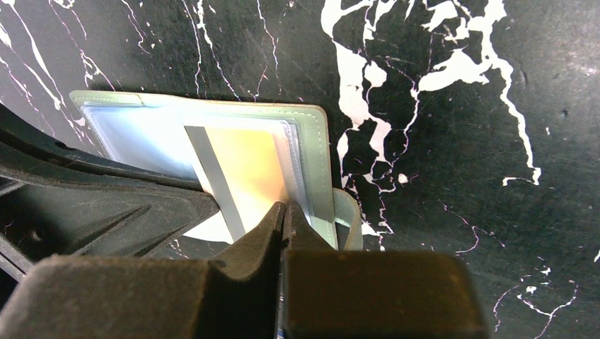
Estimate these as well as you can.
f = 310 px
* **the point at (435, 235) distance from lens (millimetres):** 132
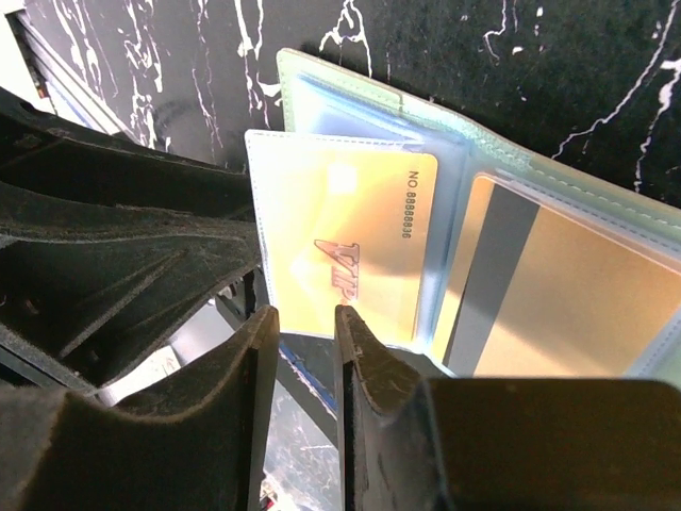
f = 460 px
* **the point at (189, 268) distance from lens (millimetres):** 154
